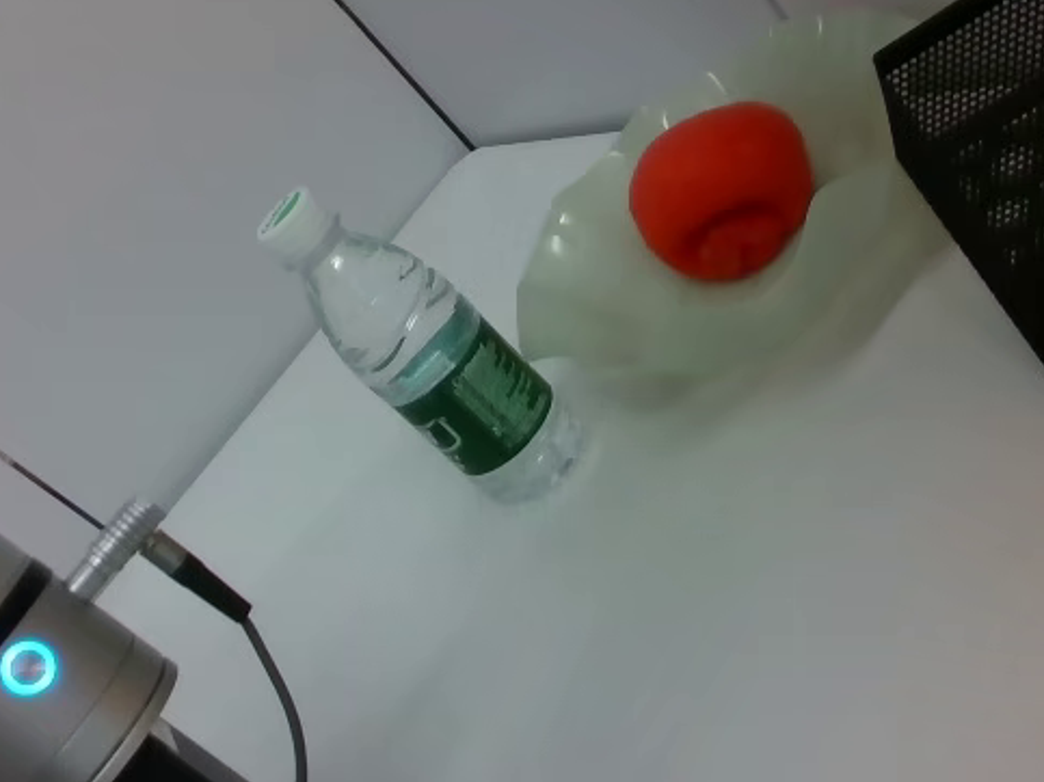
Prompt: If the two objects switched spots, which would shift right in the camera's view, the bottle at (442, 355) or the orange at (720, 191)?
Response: the bottle

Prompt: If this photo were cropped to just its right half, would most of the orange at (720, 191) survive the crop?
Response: yes

